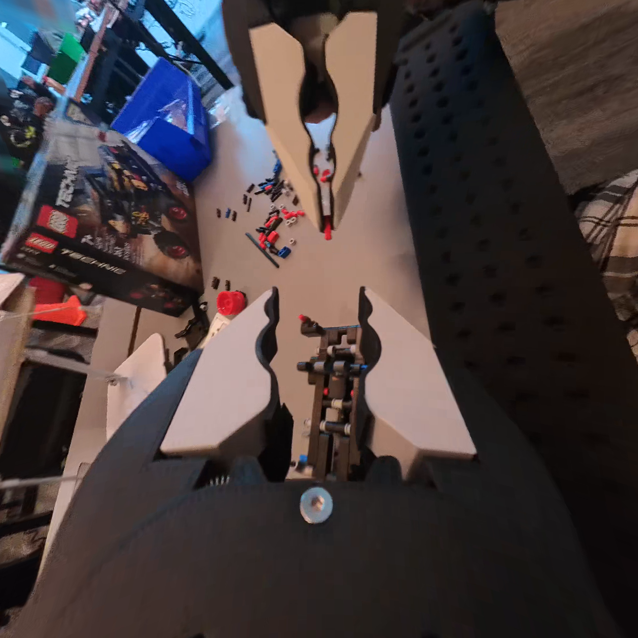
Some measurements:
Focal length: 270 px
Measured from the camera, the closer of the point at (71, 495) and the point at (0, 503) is the point at (71, 495).
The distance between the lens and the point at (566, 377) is 15.1 cm.
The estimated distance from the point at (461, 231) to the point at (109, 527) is 23.9 cm.
